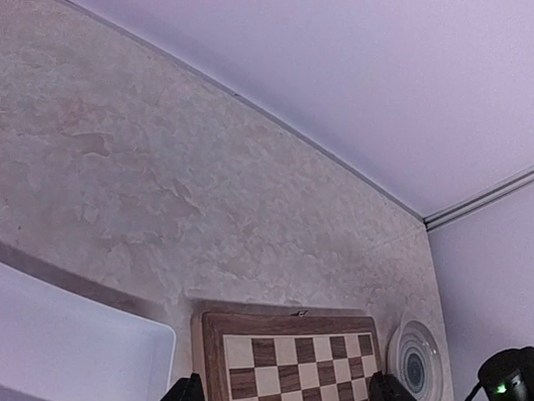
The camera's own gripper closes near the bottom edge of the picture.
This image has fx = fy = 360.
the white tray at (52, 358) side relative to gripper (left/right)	left
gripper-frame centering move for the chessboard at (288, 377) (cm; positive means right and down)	(0.6, 22.0)
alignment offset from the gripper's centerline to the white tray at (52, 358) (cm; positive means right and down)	(-18.1, 11.2)
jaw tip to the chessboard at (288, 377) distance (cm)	28.4
